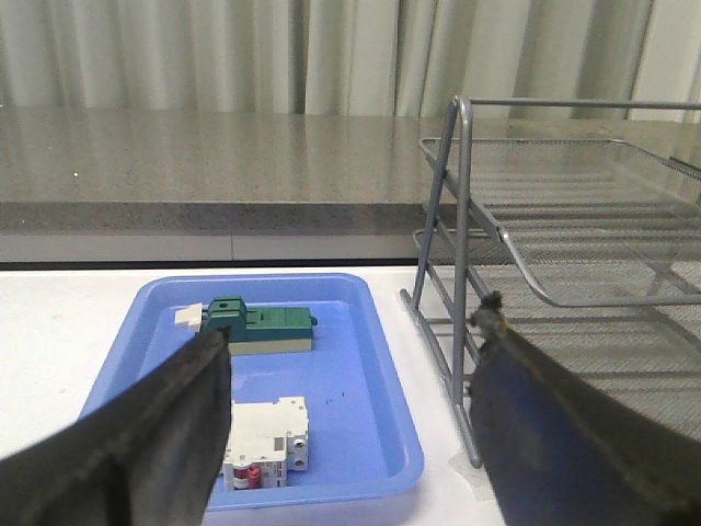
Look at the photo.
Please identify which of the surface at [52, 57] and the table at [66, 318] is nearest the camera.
The table at [66, 318]
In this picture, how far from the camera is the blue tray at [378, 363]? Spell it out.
Five hundred one millimetres
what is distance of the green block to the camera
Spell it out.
Five hundred forty-three millimetres
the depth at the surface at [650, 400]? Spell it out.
Four hundred eighty-five millimetres
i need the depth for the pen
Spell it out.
No pen in view
